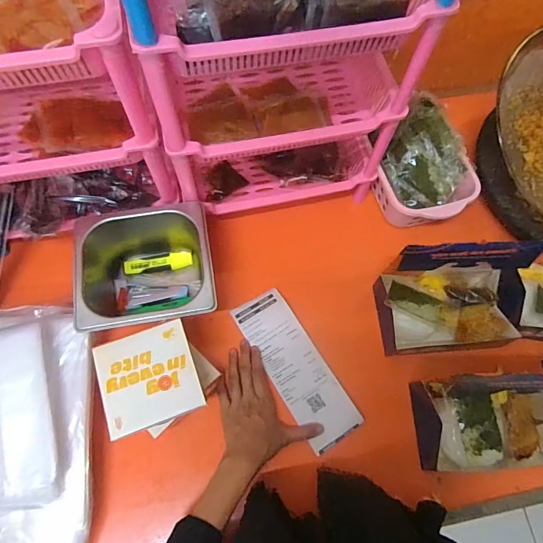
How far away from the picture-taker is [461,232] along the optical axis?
66.1 cm

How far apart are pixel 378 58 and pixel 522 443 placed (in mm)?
529

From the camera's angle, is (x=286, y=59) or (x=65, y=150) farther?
(x=286, y=59)

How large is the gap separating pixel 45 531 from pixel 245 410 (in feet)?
0.835

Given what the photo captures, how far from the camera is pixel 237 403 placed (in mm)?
526

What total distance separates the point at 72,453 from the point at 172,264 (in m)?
0.276

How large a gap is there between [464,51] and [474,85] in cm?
7.5

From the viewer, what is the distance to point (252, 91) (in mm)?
522

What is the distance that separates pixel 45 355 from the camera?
493mm

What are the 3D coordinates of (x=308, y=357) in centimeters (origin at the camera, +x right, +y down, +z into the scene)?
(5.3, 12.4, 56.8)

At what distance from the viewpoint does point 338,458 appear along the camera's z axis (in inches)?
20.34

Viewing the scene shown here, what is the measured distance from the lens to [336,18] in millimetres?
370

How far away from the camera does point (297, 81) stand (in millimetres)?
564

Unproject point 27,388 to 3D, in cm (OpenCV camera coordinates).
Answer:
(-29.1, 14.0, 47.2)

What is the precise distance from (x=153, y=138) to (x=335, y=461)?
18.09 inches

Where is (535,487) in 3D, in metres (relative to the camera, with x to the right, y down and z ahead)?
(0.335, 0.274, 0.502)

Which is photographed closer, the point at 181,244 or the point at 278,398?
the point at 278,398

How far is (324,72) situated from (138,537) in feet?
2.187

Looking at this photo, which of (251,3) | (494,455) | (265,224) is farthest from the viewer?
(265,224)

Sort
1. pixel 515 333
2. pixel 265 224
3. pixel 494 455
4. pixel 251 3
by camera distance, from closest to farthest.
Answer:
1. pixel 251 3
2. pixel 494 455
3. pixel 515 333
4. pixel 265 224

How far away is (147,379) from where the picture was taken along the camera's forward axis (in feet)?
1.483

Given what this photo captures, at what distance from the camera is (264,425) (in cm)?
50.9

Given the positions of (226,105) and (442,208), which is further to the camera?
(442,208)
